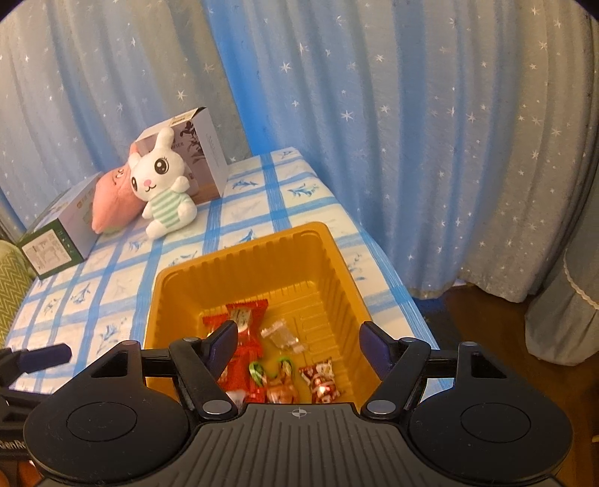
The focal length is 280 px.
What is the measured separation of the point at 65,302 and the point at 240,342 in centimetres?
44.2

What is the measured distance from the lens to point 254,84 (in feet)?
2.024

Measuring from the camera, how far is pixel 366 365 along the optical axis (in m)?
0.210

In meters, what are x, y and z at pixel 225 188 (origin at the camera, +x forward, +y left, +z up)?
(0.593, 0.161, 0.156)

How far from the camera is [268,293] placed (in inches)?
13.75

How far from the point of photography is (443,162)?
2.336 ft

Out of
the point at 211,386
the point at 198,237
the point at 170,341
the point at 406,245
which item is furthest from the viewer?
the point at 406,245

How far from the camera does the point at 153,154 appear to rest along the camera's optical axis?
43.6 centimetres

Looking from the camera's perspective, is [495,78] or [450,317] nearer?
[495,78]

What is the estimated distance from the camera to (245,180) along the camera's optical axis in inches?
24.00

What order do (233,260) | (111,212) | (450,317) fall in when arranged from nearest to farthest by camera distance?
(233,260) → (111,212) → (450,317)

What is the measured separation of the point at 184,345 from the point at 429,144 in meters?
0.797

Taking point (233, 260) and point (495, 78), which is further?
point (495, 78)

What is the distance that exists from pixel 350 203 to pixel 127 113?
28.90 inches

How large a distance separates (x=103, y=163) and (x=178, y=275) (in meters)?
0.762

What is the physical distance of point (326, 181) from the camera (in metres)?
0.760

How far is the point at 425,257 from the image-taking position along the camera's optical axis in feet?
3.192

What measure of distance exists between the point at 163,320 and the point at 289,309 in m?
0.146

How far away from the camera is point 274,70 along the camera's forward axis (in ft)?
1.911

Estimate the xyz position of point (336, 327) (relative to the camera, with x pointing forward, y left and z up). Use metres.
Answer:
(0.277, -0.039, -0.069)

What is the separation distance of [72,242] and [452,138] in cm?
100.7

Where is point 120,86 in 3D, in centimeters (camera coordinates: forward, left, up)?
(58.1, 51.9, 50.4)

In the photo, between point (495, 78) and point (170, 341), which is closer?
point (170, 341)
